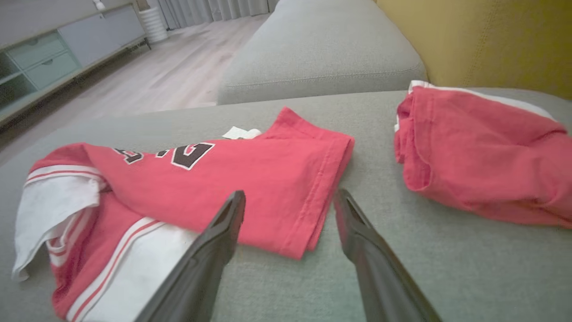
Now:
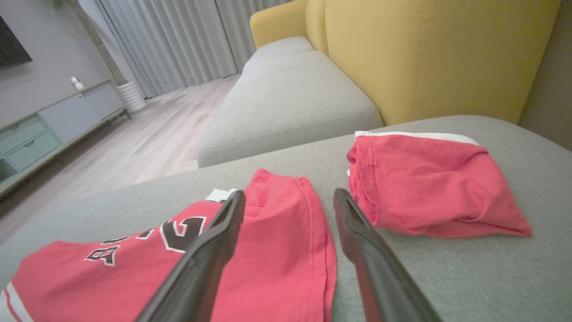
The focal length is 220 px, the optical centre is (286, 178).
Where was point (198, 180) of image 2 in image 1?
[217, 116]
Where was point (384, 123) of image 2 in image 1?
hidden
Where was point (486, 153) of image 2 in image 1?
[565, 132]
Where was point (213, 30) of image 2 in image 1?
out of view
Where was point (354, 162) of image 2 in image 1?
[406, 115]
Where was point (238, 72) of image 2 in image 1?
[269, 12]
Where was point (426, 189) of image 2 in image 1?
[491, 160]
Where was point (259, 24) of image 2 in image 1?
out of view
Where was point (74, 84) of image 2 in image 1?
[95, 3]
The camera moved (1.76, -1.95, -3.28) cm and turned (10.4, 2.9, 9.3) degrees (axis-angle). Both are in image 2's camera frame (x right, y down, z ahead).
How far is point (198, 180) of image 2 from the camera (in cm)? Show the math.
Match in image 1: (217, 116)
Lens distortion: small
With the camera's turn undone = (217, 116) rotated by (-10.4, -2.9, -9.3) degrees = (201, 169)
Disparity in y = 169 - 180 = -11 px
Pixels from centre = 169 - 178 = -9 px
Depth = (focal length * move down - pixels from centre * move ahead) / disparity = (220 * (-1.95) - (-9) * (-3.28)) / (-11) = (-429 - 29.52) / (-11) = -458.52 / (-11) = 41.7 cm
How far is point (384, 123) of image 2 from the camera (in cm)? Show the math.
Match in image 1: hidden, so can't triangulate
Depth ≈ 62.7 cm
